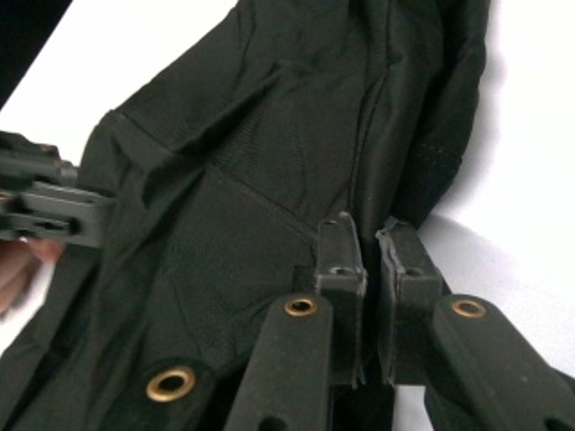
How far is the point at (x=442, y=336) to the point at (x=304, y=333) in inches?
Somewhere around 0.9 inches.
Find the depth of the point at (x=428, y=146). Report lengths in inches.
The camera is 3.9 inches from the point at (x=428, y=146).
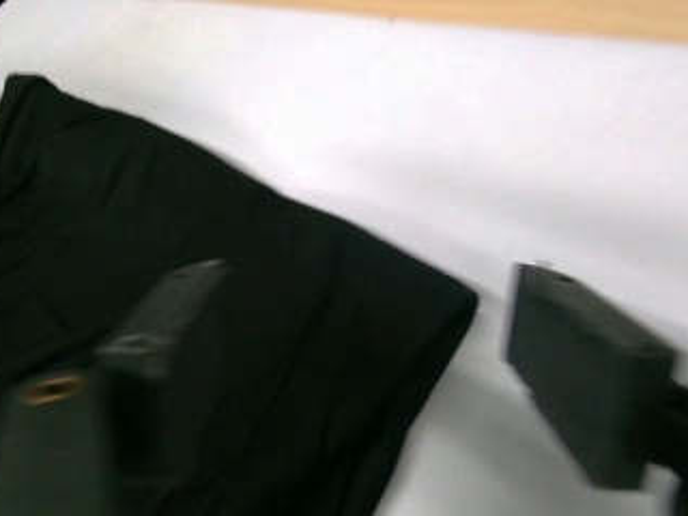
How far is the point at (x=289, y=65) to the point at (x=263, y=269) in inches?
Somewhere around 5.0 inches.
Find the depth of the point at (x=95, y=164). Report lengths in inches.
The camera is 8.3 inches from the point at (x=95, y=164).
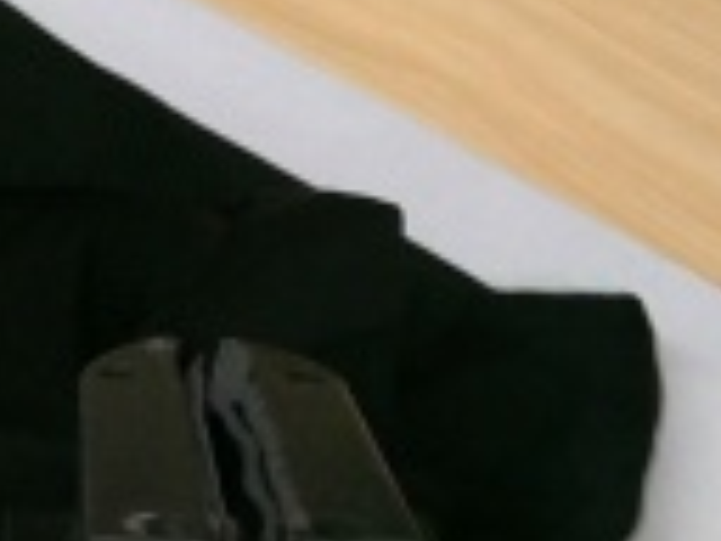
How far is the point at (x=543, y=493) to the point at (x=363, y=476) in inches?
Somewhere around 3.5 inches.
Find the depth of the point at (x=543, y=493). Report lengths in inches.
The camera is 6.7 inches from the point at (x=543, y=493).
